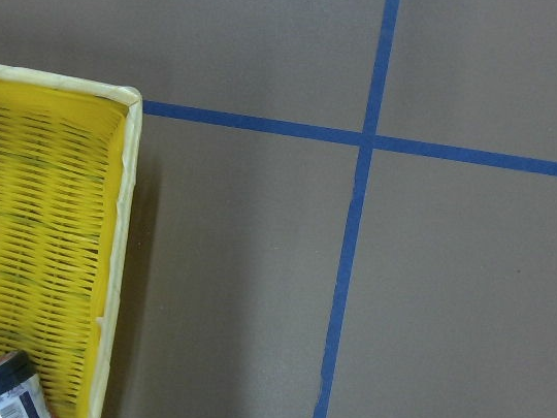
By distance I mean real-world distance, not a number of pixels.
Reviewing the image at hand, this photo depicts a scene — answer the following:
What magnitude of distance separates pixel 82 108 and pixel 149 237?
10.7 centimetres

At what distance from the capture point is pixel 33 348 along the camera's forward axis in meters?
0.360

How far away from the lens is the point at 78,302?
1.165 ft

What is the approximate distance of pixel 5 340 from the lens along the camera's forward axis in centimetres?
36.0

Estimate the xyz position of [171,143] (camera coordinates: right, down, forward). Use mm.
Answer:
(-81, -49, 359)

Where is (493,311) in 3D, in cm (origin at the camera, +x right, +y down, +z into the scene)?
(16.1, 7.6, 36.0)

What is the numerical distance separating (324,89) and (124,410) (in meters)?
0.292

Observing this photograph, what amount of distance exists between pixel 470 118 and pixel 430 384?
0.662ft

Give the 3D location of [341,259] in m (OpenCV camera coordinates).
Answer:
(0.048, 0.038, 0.361)

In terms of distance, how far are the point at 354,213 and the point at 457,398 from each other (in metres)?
0.162

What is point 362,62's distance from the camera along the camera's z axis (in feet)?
1.154

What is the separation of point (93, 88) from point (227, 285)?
17.0 centimetres

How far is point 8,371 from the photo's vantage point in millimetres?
329

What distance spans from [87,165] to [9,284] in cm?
11.1

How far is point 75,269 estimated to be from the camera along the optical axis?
35.4 cm

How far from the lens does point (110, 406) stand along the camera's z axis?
1.216 ft

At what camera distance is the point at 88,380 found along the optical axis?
31.8 centimetres

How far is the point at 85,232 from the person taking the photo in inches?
13.93
